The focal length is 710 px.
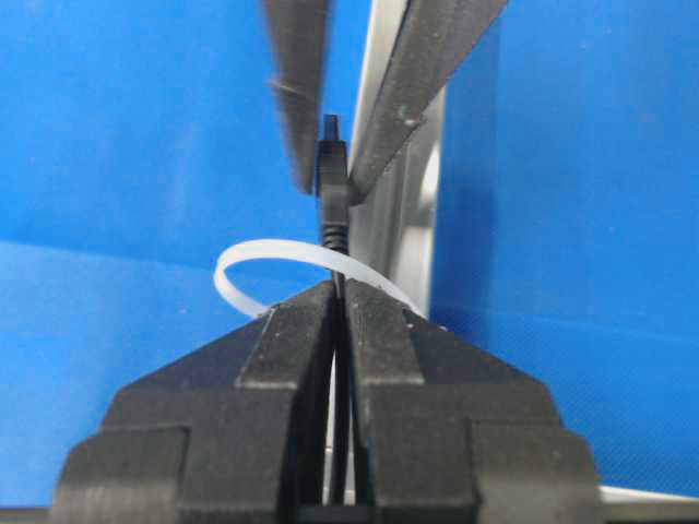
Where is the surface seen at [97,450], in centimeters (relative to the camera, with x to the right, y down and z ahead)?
(-2.6, 1.9, 7.5)

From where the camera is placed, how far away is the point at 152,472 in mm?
72

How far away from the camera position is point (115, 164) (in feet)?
0.858

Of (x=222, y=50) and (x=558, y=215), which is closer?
(x=558, y=215)

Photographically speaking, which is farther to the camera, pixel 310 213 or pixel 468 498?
pixel 310 213

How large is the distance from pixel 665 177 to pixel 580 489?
22.0 cm

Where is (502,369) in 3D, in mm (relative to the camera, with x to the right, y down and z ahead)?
(21, 13, 96)

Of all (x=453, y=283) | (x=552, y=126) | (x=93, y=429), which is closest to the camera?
(x=93, y=429)

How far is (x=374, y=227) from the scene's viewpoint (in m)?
0.224

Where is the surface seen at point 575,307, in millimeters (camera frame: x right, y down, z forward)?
(77, 12, 238)

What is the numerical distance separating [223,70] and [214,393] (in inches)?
8.62

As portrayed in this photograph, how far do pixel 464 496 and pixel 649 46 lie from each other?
0.880ft

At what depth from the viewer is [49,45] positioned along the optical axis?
0.937ft

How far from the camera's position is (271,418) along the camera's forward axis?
8.1 cm

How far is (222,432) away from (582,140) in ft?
0.742

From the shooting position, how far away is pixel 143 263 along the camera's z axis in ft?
0.800

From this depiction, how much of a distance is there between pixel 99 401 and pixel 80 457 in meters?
0.158

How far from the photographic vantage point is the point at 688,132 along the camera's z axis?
0.269 meters

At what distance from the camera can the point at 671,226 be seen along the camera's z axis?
25.2 centimetres

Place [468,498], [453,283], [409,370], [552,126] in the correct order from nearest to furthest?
[468,498]
[409,370]
[453,283]
[552,126]

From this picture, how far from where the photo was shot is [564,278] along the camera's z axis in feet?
0.796

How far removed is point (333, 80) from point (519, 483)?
229mm
